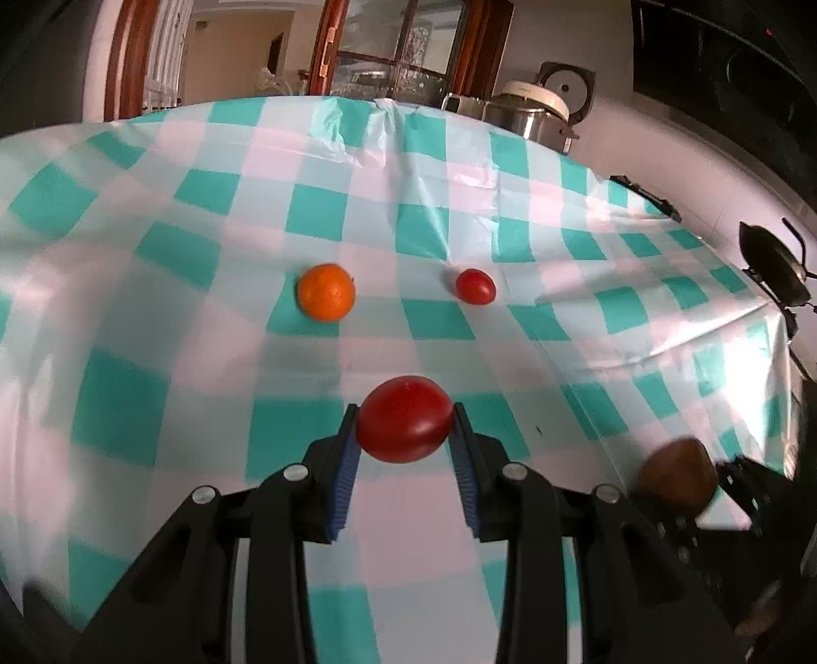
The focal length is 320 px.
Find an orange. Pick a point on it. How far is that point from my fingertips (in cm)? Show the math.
Where the fingertips would meet: at (406, 418), depth ≈ 13.1 cm
Orange: at (327, 292), depth ≈ 22.0 cm
Forward = object depth − fingertip depth = 22.0 − 13.1 = 8.9 cm
Right of the fingertips ≈ -5.7 cm
Down from the fingertips ≈ -6.6 cm
Straight-line distance = √(forward² + right² + down²) = √(8.9² + (-5.7)² + (-6.6)²) = 12.5 cm
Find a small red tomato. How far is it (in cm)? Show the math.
Pixel: (475, 286)
Edges: (454, 287), (496, 287)
Span in pixels = 496 − 454 = 42 px
True span ≈ 4.1 cm
Depth = focal length × true span / span in pixels = 320 × 4.1 / 42 = 31.2 cm
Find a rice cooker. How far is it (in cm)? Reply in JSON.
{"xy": [531, 110], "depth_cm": 71.9}
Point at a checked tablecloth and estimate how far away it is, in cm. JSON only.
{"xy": [205, 368], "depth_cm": 16.9}
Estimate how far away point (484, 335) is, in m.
0.268
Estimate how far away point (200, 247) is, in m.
0.174
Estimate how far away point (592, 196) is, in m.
0.370
